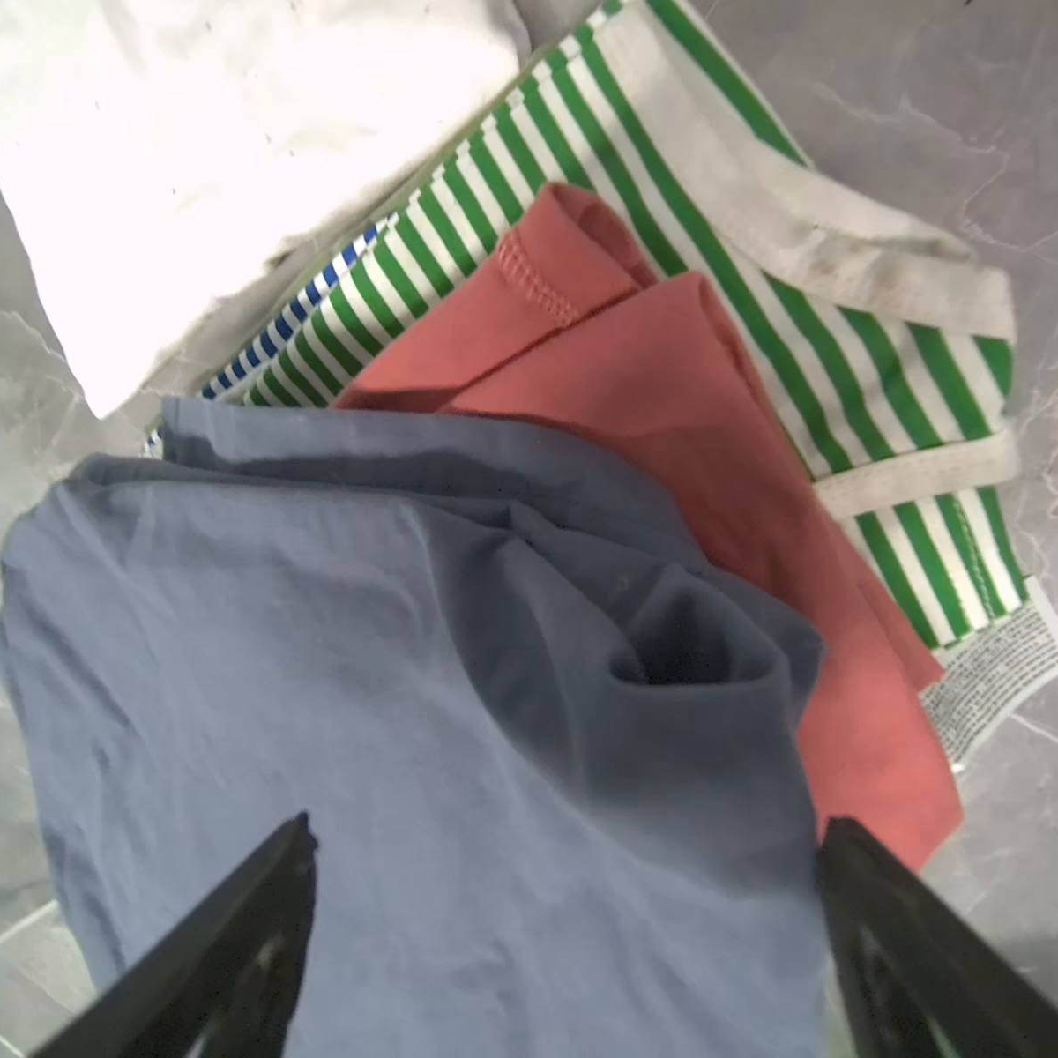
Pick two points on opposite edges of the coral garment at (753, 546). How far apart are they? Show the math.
True span ≈ 13.5 cm
Edges: (458, 287), (918, 691)
Span in the image = √((918 − 458)² + (691 − 287)²) = 612 px
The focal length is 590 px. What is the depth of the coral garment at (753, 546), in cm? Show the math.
Depth = focal length × true span ÷ span in the image = 590 × 13.5 ÷ 612 = 13.0 cm
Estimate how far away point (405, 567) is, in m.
0.135
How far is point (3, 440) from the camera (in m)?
0.308
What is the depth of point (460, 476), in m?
0.142
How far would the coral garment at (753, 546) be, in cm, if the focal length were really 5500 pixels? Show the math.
Depth = focal length × true span ÷ span in the image = 5500 × 13.5 ÷ 612 = 121.3 cm
